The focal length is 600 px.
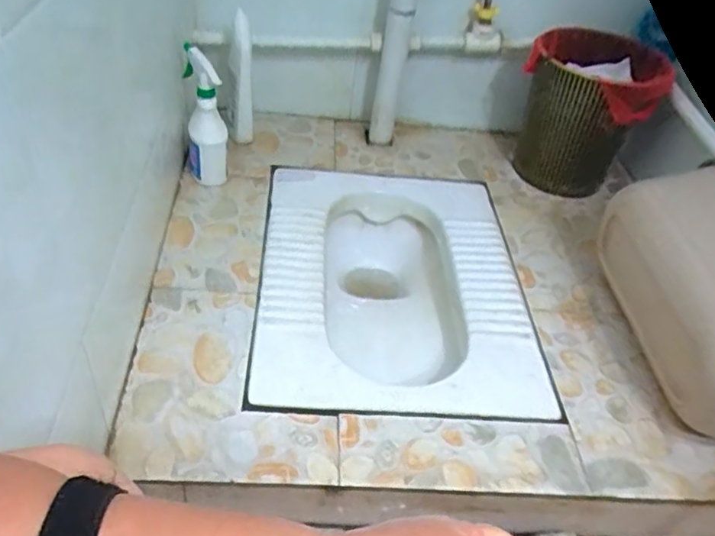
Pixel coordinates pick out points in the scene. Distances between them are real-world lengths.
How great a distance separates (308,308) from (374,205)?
32.3 cm

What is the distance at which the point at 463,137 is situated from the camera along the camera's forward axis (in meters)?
1.266

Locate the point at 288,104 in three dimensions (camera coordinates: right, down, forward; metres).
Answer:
(-0.143, -0.338, 1.223)

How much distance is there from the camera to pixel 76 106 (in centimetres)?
48.9

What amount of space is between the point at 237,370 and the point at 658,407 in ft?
1.851

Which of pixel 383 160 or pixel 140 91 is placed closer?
pixel 140 91

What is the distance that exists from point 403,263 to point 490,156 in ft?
0.954

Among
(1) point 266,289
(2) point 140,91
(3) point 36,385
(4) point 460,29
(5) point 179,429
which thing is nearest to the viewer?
(3) point 36,385

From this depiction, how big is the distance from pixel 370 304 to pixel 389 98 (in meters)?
0.428

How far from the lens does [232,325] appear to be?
825mm

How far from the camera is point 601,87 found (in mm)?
1013

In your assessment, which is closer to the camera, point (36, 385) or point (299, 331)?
point (36, 385)

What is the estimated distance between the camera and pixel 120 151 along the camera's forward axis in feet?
2.177

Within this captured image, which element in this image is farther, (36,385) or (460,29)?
(460,29)

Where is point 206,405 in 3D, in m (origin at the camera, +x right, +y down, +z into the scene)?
(-0.186, 0.168, 0.726)

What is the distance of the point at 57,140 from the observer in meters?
0.459

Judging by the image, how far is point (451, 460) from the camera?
2.347ft

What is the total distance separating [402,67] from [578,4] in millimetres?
343

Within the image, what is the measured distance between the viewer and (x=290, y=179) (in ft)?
3.623

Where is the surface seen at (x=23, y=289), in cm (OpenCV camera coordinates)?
(-24.4, 1.6, 42.5)

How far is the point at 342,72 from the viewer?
1.192m

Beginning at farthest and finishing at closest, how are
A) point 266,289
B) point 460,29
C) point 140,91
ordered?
point 460,29, point 266,289, point 140,91

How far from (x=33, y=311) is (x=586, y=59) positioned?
1.041 m
